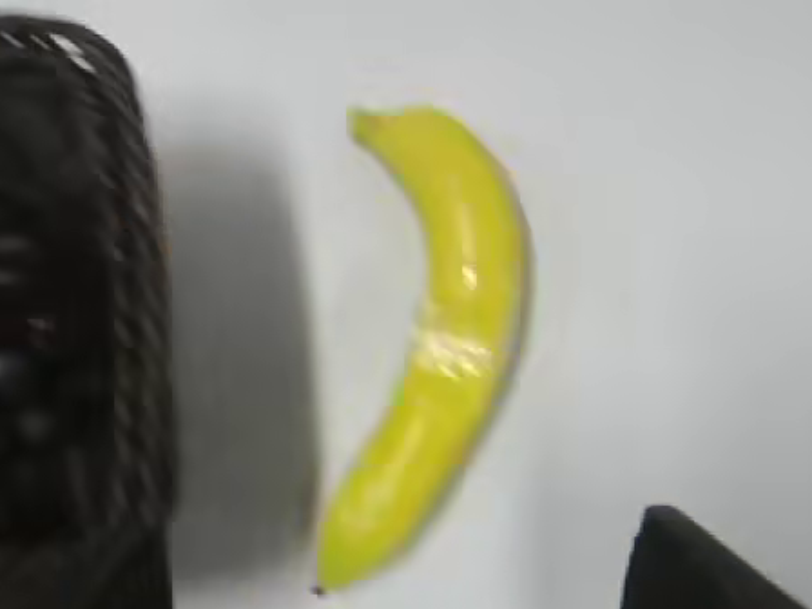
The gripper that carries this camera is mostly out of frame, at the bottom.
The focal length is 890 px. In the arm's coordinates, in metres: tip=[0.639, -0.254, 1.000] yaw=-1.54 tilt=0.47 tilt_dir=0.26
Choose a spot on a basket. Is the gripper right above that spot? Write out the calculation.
Basket: pixel (125, 220)
Going straight down, the gripper lands at: (452, 491)
Offset right in the image ≈ -0.086 m
Offset up in the image ≈ 0.080 m
Image right, in the arm's axes = (cos(yaw), sin(yaw)) = (cos(-1.54), sin(-1.54)) = (0.031, -1.000)
Image up, in the arm's axes = (-sin(yaw), cos(yaw)) = (1.000, 0.031)
Move = offset right · image right + offset up · image up = -0.086 · (0.031, -1.000) + 0.080 · (1.000, 0.031) = (0.077, 0.088) m
Target = tip + move = (0.639, -0.254) + (0.077, 0.088) = (0.716, -0.166) m
Length of the move = √(0.077² + 0.088²) = 0.117 m
Lined up (within 0.02 m)? 0.117 ≥ 0.02, so no
